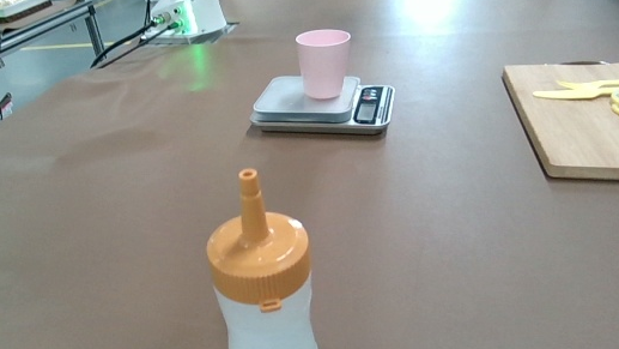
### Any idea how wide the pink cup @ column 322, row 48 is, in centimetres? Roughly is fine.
around 7 cm

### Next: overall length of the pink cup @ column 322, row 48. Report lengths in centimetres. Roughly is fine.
around 11 cm

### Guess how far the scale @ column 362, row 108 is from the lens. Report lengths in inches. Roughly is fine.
around 27 in

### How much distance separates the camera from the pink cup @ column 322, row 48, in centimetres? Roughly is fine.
around 63 cm

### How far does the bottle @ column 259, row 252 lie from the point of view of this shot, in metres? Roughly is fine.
around 0.23 m

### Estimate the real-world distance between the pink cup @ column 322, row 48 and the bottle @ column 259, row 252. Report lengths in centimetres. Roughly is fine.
around 47 cm

